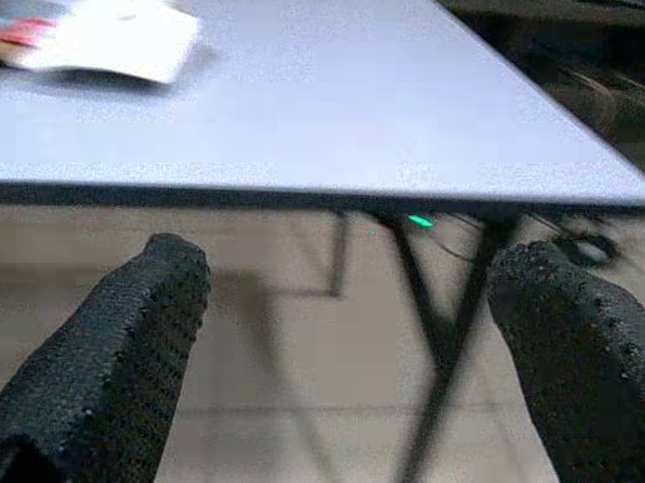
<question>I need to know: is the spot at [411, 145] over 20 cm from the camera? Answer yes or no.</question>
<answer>Yes.</answer>
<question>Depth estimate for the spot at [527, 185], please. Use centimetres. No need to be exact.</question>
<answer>Around 32 cm.</answer>
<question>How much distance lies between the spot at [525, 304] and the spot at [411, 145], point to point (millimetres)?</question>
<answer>Around 267 mm.</answer>
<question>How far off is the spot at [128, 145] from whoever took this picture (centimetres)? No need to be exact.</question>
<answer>Around 30 cm.</answer>
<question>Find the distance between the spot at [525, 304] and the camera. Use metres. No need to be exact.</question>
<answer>Around 0.09 m.</answer>
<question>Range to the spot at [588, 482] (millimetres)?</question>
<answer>Around 74 mm.</answer>
